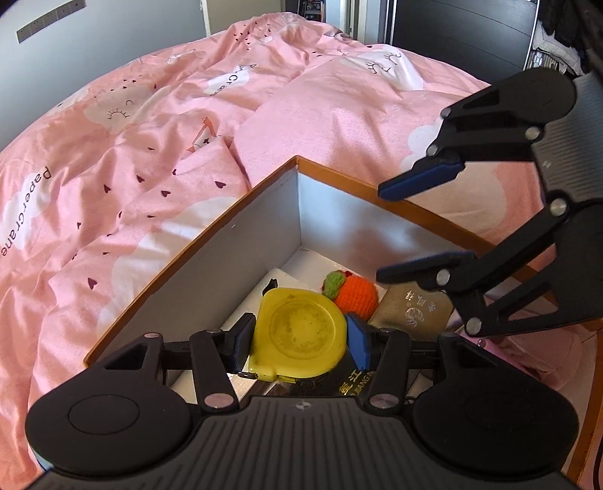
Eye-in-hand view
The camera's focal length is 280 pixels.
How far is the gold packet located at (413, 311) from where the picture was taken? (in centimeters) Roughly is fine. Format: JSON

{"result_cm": 21}

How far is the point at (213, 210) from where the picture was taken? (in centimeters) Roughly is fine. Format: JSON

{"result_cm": 30}

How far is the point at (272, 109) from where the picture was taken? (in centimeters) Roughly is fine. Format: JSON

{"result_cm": 33}

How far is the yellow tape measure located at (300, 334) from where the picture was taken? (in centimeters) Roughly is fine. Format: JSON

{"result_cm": 14}

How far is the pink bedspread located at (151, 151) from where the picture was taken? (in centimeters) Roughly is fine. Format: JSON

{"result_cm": 37}

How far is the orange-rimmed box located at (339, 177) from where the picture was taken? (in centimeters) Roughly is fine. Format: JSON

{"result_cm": 21}

